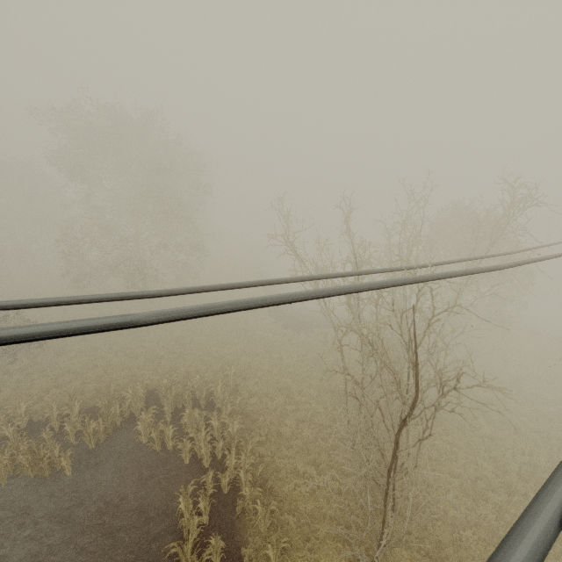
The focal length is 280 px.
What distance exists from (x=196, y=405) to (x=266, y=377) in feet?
15.4

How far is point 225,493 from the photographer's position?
11.5 metres

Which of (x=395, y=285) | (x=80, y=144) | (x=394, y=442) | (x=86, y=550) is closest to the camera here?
(x=395, y=285)

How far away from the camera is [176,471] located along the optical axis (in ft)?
40.6

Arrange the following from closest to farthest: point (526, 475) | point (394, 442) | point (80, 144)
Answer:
point (394, 442), point (526, 475), point (80, 144)

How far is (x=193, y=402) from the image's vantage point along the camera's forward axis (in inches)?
644

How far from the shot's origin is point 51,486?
11.6 m

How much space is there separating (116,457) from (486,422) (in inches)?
747

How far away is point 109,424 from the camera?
45.4 feet

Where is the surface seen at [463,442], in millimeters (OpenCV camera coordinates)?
(9093, 8042, 14023)

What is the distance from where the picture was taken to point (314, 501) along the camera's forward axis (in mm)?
11289

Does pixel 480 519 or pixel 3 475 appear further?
pixel 3 475

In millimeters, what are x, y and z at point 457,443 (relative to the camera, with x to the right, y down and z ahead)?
(8845, 8184, 14117)

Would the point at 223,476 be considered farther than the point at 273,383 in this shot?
No

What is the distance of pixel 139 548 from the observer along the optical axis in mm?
9734

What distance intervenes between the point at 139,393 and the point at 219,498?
22.0ft

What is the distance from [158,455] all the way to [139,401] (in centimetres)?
314

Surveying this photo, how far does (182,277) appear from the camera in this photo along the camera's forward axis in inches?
1218

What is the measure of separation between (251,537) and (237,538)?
50 cm

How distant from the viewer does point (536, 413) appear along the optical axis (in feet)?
52.5

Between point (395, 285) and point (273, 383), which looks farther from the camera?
point (273, 383)
